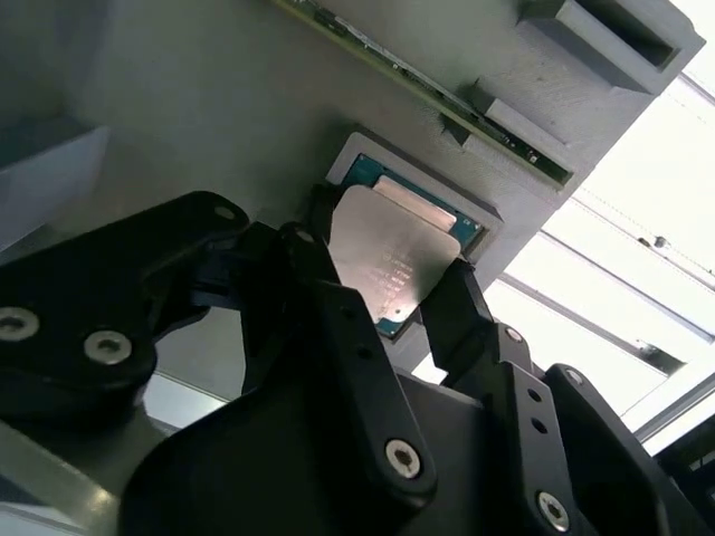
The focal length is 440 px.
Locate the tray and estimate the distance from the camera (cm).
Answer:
(223,112), 13.8 cm

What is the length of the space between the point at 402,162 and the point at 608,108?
0.066m

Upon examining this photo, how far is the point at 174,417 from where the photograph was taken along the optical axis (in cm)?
21.6

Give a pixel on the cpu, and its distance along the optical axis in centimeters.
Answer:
(391,262), 14.5 centimeters

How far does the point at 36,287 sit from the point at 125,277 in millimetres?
13

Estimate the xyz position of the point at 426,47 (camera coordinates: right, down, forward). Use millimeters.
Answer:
(20, -63, 128)

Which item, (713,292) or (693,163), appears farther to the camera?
(713,292)

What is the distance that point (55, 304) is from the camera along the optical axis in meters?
0.065

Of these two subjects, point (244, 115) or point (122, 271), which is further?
point (244, 115)

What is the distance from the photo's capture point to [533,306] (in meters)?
0.180

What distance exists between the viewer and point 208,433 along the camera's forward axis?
0.063 metres

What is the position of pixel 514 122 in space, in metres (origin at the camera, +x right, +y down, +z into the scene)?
(0.042, -0.038, 0.117)

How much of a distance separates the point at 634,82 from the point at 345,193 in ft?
0.268

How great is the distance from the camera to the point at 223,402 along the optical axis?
0.209 meters

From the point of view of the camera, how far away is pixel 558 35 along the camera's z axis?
0.117 m

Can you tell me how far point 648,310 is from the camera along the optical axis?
18.1 cm

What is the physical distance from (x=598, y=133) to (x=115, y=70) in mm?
151

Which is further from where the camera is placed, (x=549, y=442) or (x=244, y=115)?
(x=244, y=115)

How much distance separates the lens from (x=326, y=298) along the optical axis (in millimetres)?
89
